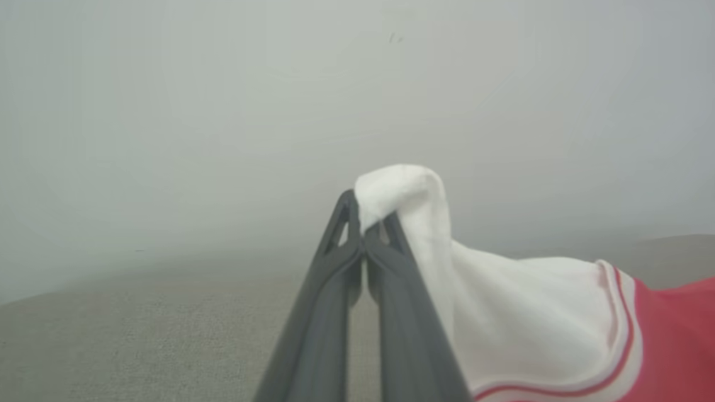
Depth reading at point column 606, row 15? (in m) 0.449
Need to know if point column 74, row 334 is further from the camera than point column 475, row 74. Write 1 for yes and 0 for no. 0
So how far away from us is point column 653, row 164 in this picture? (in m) 0.599
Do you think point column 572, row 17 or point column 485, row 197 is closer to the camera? point column 572, row 17
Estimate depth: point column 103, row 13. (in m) 0.402
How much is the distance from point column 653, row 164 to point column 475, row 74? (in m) 0.414
